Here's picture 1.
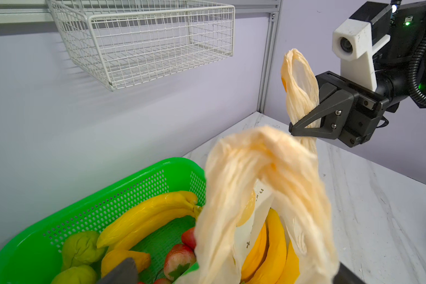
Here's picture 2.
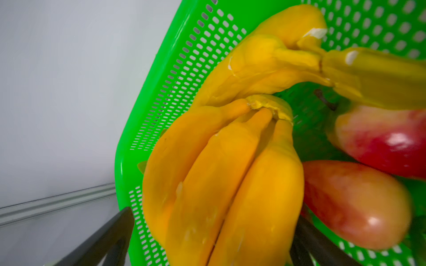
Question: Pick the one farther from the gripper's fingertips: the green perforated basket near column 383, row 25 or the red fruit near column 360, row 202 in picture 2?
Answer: The green perforated basket.

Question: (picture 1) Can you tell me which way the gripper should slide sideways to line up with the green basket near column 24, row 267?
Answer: Left.

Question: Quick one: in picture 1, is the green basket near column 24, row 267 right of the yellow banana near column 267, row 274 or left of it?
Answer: Left.

